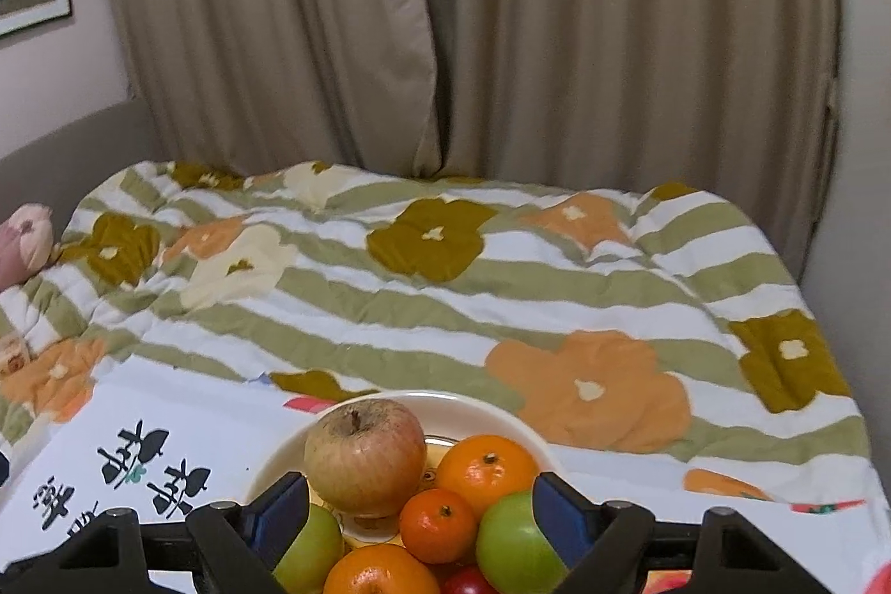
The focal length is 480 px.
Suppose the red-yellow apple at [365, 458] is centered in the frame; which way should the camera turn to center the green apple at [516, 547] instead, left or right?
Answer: right
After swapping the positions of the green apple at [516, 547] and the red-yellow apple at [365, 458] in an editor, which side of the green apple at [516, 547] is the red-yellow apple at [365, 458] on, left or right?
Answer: right
